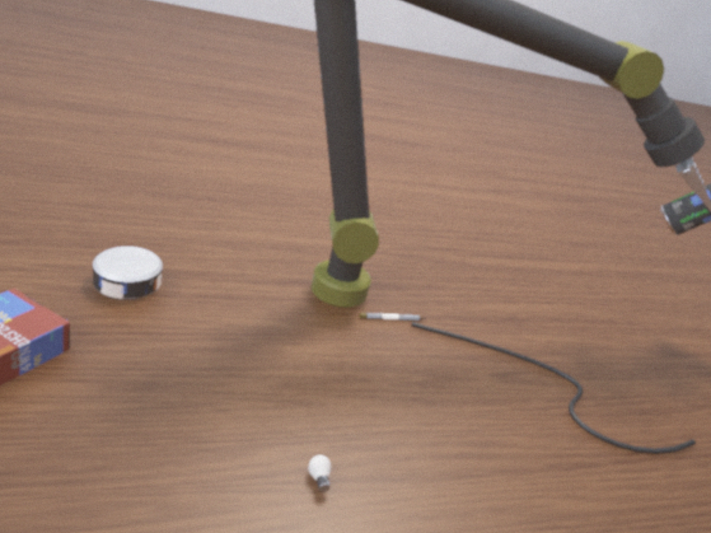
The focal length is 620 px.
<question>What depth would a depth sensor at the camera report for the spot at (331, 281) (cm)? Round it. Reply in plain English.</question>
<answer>It's 90 centimeters away.</answer>
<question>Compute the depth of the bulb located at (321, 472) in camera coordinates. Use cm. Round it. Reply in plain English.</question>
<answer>62 centimeters.</answer>
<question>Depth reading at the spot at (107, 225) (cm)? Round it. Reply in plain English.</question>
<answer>It's 97 centimeters away.</answer>
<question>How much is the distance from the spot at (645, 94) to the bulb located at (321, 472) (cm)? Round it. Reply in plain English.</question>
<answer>Close to 66 centimeters.</answer>
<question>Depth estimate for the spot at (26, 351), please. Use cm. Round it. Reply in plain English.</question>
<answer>It's about 67 centimeters away.</answer>
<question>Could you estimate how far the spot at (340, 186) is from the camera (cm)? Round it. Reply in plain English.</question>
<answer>The camera is 83 centimeters from the spot at (340, 186).</answer>
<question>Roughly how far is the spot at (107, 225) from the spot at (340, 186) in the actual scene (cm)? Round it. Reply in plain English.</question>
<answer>Looks like 39 centimeters.</answer>
